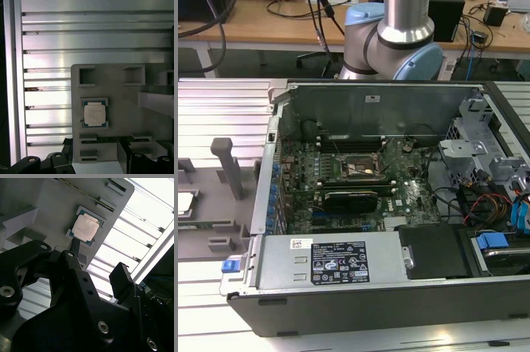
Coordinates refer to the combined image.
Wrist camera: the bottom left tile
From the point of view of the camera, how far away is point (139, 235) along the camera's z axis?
299 mm

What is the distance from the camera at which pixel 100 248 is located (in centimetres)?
31.2

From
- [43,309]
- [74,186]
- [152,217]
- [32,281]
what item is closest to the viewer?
[32,281]

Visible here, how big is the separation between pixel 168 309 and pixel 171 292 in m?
1.506

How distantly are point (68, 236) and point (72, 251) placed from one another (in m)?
0.169

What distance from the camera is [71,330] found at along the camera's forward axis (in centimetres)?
6.4

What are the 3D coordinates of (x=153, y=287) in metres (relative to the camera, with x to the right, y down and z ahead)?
(0.634, 0.216, 1.355)

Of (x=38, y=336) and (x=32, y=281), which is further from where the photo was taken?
(x=32, y=281)

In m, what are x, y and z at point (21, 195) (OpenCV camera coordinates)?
(-0.119, -0.126, 0.259)

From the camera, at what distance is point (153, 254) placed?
319mm

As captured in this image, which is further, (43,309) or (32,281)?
(43,309)

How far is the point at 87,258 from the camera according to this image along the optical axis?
0.318m

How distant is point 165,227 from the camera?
0.953 ft

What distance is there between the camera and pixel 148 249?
1.028 feet

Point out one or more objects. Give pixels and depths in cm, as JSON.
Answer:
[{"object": "cpu", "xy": [86, 228], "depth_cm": 27.2}]

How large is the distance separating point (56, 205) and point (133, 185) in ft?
0.470

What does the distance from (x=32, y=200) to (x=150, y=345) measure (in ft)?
0.929

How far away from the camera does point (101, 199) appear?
0.833 feet
